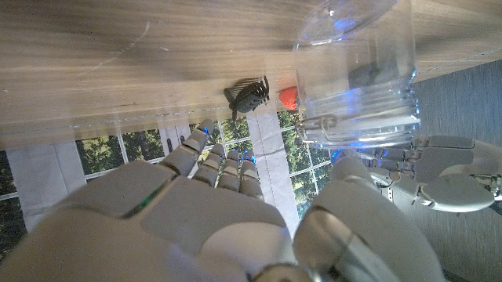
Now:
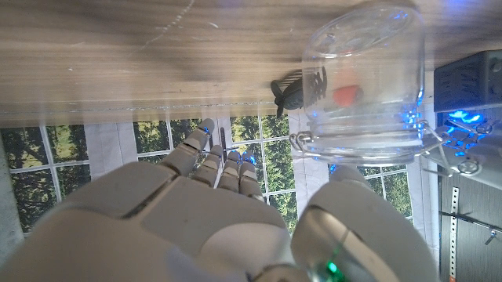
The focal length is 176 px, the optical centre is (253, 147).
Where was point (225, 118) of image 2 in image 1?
[184, 126]
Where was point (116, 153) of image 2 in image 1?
[56, 179]
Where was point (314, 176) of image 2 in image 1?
[276, 171]
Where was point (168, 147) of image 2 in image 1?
[123, 163]
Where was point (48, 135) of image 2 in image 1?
out of view
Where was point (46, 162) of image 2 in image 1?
out of view
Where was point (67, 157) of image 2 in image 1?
out of view
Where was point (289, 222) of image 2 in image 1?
hidden
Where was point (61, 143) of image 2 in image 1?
out of view
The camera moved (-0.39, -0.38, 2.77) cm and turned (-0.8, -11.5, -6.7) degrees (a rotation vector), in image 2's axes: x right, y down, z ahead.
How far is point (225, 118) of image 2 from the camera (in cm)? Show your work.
In image 1: (184, 126)
Lens distortion: small
Without the rotation = (184, 126) rotated by (0.8, 11.5, 6.7) degrees = (225, 119)
Shift in y = 119 - 118 = 1 px, too small to triangulate
Depth ~ 64.4 cm
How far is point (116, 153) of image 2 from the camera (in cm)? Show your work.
In image 1: (56, 179)
Lens distortion: small
Without the rotation = (56, 179) rotated by (0.8, 11.5, 6.7) degrees = (120, 154)
Shift in x = 120 - 116 = 4 px, too small to triangulate
Depth ~ 60.8 cm
